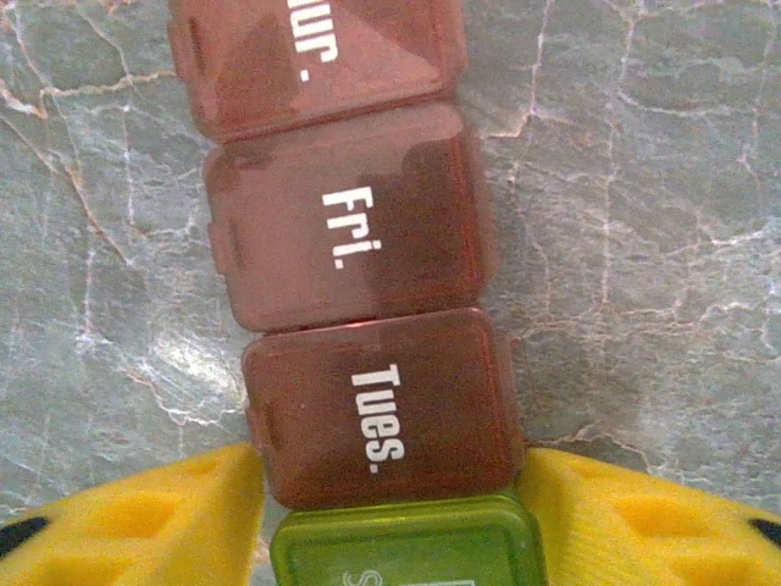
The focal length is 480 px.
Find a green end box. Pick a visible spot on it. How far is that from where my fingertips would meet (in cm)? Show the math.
Where the fingertips would meet: at (397, 468), depth ≈ 9.3 cm
Green end box: at (478, 540), depth ≈ 7.0 cm
Ahead = object depth - fingertip depth = 7.0 - 9.3 = -2.3 cm
Right of the fingertips ≈ 1.2 cm
Down from the fingertips ≈ 0.2 cm
Straight-line distance = √(ahead² + right² + down²) = √((-2.3)² + 1.2² + 0.2²) = 2.6 cm
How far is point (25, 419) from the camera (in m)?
0.105
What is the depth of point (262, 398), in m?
0.072
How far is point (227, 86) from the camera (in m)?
0.067
